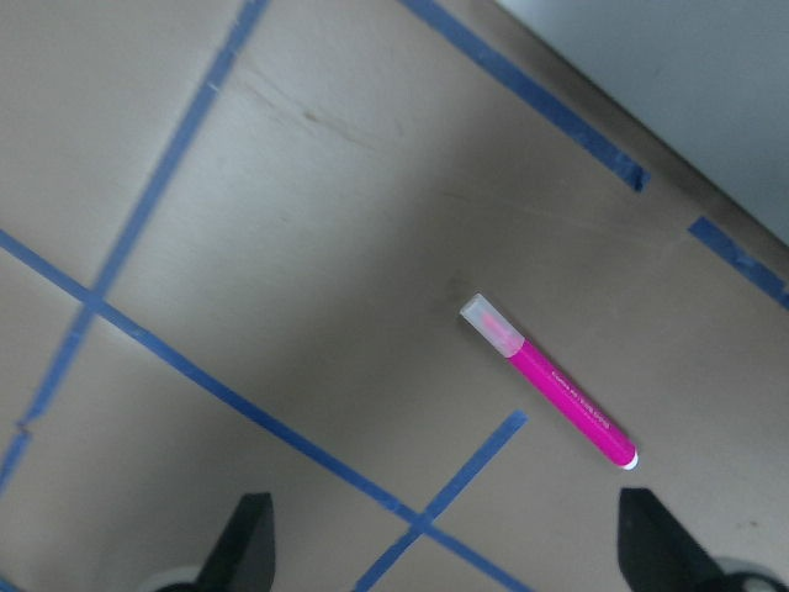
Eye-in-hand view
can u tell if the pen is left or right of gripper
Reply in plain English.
Right, I think.
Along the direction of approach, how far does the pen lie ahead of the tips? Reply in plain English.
15.7 cm in the pointing direction.
